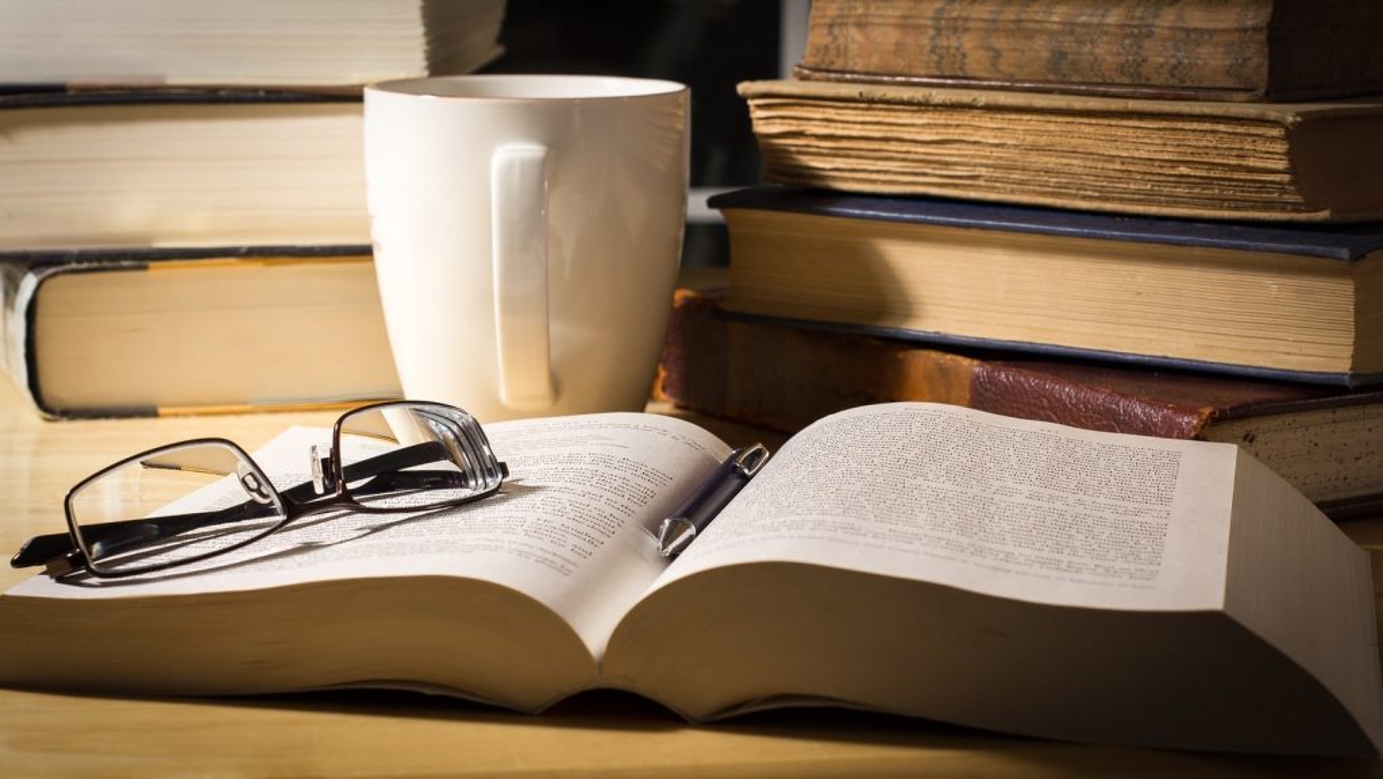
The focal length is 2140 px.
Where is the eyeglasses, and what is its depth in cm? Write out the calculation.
Position in the image: (250, 505)
Edges: (10, 563), (486, 443)
Apparent size = √((486 - 10)² + (563 - 443)²) = 491 px
Actual size ≈ 13.4 cm
Depth = focal length · actual size / apparent size = 2140 · 13.4 / 491 = 58.4 cm
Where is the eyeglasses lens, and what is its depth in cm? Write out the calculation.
Position in the image: (173, 506)
Edges: (76, 525), (273, 490)
Apparent size = √((273 - 76)² + (525 - 490)²) = 200 px
Actual size ≈ 5.4 cm
Depth = focal length · actual size / apparent size = 2140 · 5.4 / 200 = 57.8 cm
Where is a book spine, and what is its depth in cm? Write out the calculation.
Position in the image: (866, 377)
Edges: (663, 351), (1210, 413)
Apparent size = √((1210 - 663)² + (413 - 351)²) = 551 px
Actual size ≈ 19.0 cm
Depth = focal length · actual size / apparent size = 2140 · 19.0 / 551 = 73.8 cm
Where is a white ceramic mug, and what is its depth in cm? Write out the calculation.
Position in the image: (526, 235)
Edges: (520, 74), (534, 412)
Apparent size = √((534 - 520)² + (412 - 74)²) = 338 px
Actual size ≈ 10.6 cm
Depth = focal length · actual size / apparent size = 2140 · 10.6 / 338 = 67.1 cm
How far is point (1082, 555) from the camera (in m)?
0.51
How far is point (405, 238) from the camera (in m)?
0.67
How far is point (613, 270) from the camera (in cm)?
67.9
